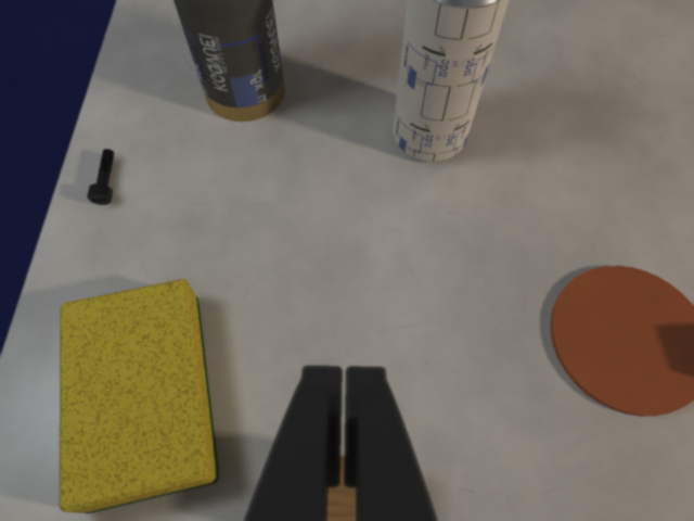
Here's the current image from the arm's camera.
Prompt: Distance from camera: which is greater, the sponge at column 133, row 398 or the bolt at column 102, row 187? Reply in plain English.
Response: Of the sponge at column 133, row 398 and the bolt at column 102, row 187, the one farther from the camera is the bolt.

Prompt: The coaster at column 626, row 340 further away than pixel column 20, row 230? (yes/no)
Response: No

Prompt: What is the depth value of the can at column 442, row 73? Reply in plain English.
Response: In this image, the depth of the can at column 442, row 73 is roughly 310 mm.

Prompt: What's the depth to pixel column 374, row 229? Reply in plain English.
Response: The depth of pixel column 374, row 229 is 365 mm.

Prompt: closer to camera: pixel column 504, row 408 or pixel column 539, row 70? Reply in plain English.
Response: Looking at pixel column 504, row 408 and pixel column 539, row 70, the camera sits closer to pixel column 504, row 408.

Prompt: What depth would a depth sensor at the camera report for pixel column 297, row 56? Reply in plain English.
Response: In camera coordinates, pixel column 297, row 56 has a depth of 434 mm.

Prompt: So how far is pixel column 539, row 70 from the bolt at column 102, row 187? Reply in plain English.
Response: The distance of pixel column 539, row 70 from the bolt at column 102, row 187 is about 331 mm.

